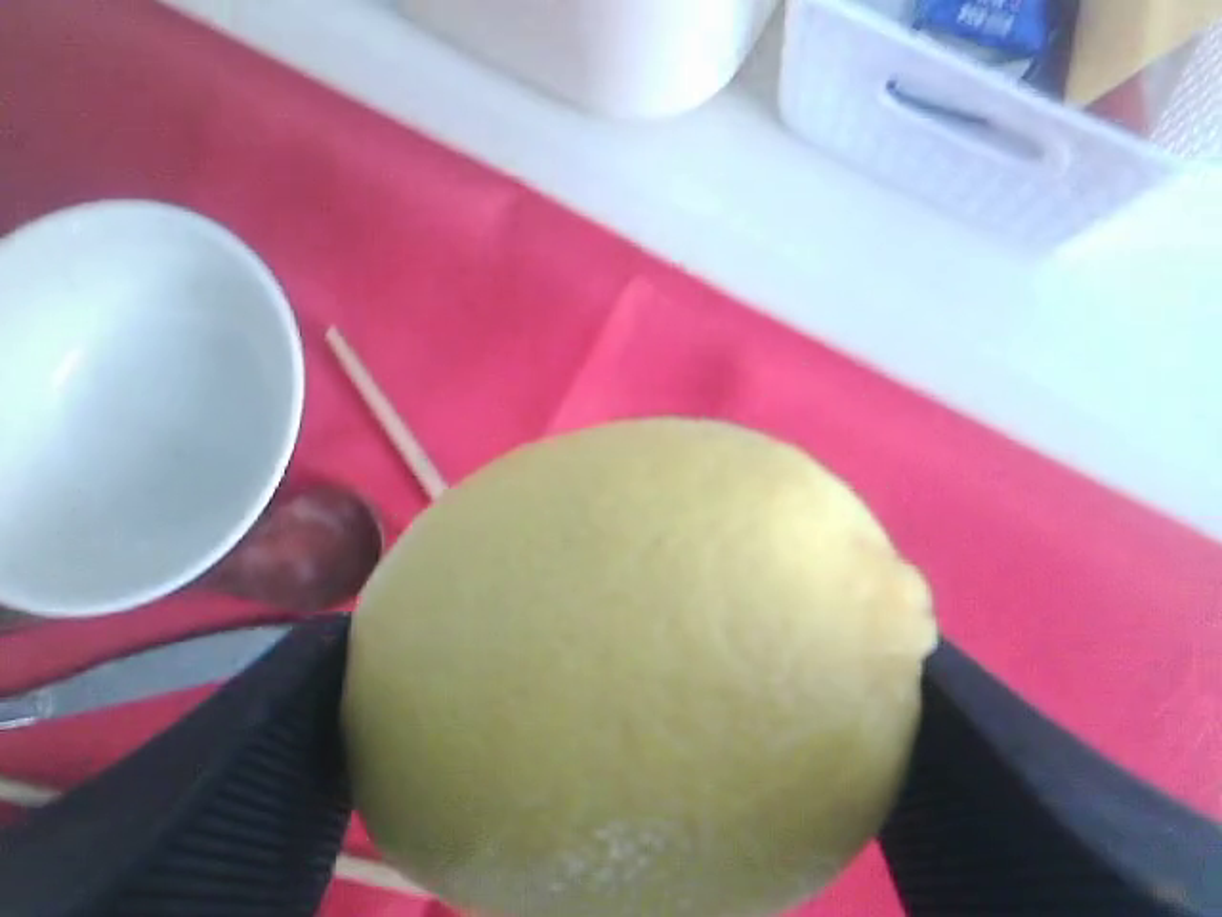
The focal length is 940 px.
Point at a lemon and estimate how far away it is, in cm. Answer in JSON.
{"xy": [642, 648], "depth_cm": 9.0}
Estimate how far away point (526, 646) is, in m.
0.092
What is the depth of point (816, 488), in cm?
10.2
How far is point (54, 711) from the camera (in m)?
0.327
